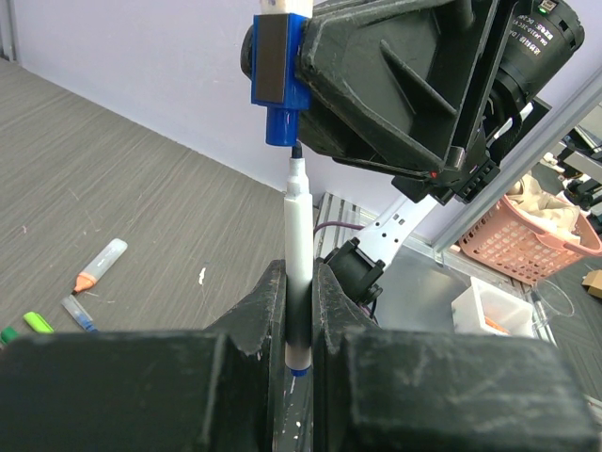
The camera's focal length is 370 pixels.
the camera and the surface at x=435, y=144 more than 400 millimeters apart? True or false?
False.

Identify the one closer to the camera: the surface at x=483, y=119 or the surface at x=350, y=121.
The surface at x=350, y=121.

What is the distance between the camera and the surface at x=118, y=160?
Around 657 millimeters.

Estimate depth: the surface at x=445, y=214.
Around 822 millimeters.

